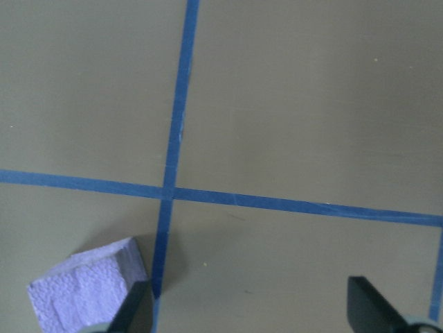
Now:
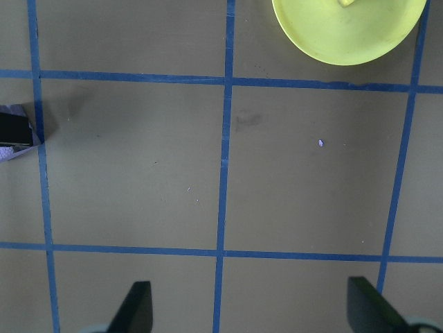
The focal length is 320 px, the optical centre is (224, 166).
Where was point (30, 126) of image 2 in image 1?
[143, 274]
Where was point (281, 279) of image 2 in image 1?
out of view
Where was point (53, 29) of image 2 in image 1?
[206, 131]
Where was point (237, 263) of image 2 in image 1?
out of view
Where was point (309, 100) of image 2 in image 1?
out of view
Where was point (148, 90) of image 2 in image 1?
[334, 228]
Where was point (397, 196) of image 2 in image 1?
out of view
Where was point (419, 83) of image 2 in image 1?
out of view
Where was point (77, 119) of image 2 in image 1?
[219, 265]
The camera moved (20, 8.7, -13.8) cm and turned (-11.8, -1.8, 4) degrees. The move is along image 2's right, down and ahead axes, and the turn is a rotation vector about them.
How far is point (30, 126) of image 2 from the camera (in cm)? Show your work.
In image 1: (143, 274)
Lens distortion: small
Without the rotation = (143, 274) rotated by (11.8, 1.8, -4) degrees = (162, 209)
Disparity in x = 162 − 30 = 132 px
Pixels from centre = 162 − 224 = -62 px
Depth = (focal length × move right − pixels from centre × move ahead) ÷ disparity = (320 × 20 − (-62) × (-13.8)) ÷ 132 = (6400 − 855.6) ÷ 132 = 5544.4 ÷ 132 = 42.0 cm
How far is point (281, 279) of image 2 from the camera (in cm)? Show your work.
In image 1: out of view, so can't triangulate
Depth ≈ 47.2 cm
